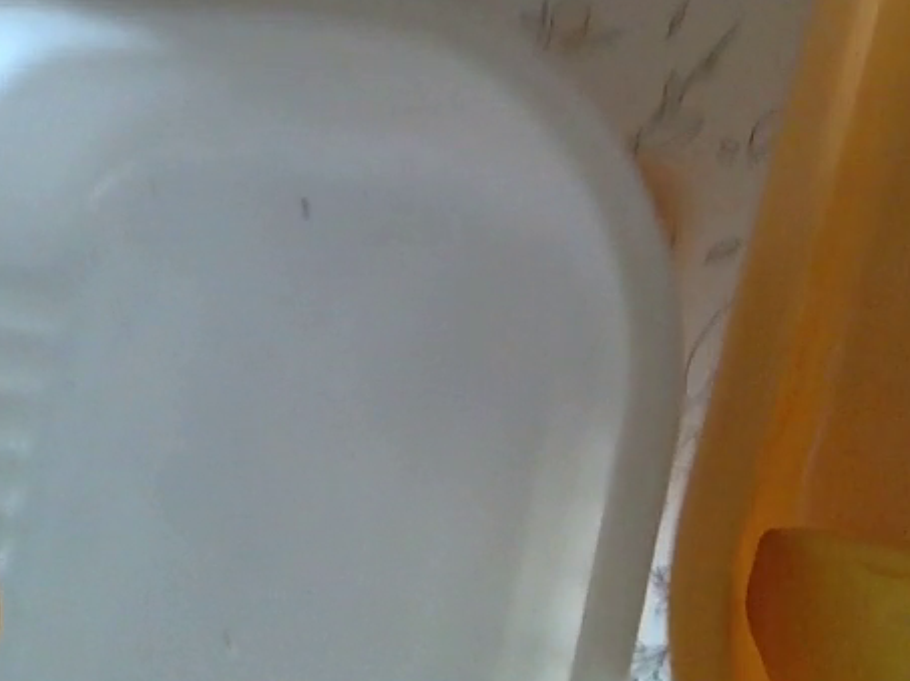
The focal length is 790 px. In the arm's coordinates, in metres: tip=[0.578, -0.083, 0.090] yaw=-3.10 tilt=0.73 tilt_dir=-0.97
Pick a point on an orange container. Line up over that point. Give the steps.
Orange container: at (860, 300)
Where the gripper would land: (517, 507)
Gap right in the picture ≈ 0.062 m
Gap up in the picture ≈ 0.036 m
Picture right, in the arm's axes = (cos(yaw), sin(yaw)) = (cos(-3.10), sin(-3.10)) = (-0.999, -0.042)
Picture up, in the arm's axes = (-sin(yaw), cos(yaw)) = (0.042, -0.999)
Move = gap right * picture right + gap up * picture up = 0.062 * (-0.999, -0.042) + 0.036 * (0.042, -0.999) = (-0.060, -0.039) m
New position = tip + move = (0.578, -0.083) + (-0.060, -0.039) = (0.518, -0.122) m
Distance to move = sqrt((-0.060)^2 + (-0.039)^2) = 0.072 m
Lined up already (within 0.02 m)? 0.072 >= 0.02, so no
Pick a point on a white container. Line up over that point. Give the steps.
White container: at (320, 360)
Where the gripper would land: (517, 507)
Gap right in the picture ≈ -0.042 m
Gap up in the picture ≈ 0.031 m
Picture right, in the arm's axes = (cos(yaw), sin(yaw)) = (cos(-3.10), sin(-3.10)) = (-0.999, -0.042)
Picture up, in the arm's axes = (-sin(yaw), cos(yaw)) = (0.042, -0.999)
Move = gap right * picture right + gap up * picture up = -0.042 * (-0.999, -0.042) + 0.031 * (0.042, -0.999) = (0.043, -0.029) m
New position = tip + move = (0.578, -0.083) + (0.043, -0.029) = (0.621, -0.112) m
Distance to move = sqrt(0.043^2 + (-0.029)^2) = 0.052 m
Lined up already (within 0.02 m)? 0.052 >= 0.02, so no
